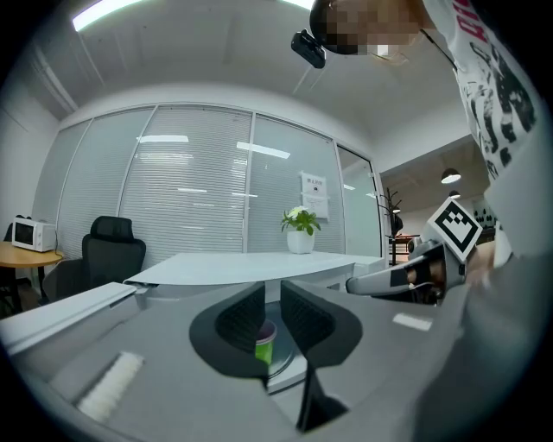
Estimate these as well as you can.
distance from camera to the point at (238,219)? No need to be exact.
The distance between the lens and the point at (238,219) is 100 centimetres.
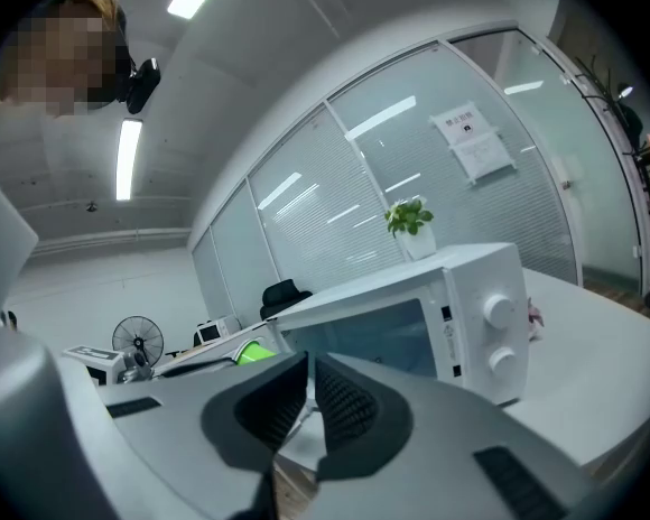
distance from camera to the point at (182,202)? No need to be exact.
The distance between the lens and the point at (182,202) is 246 centimetres.
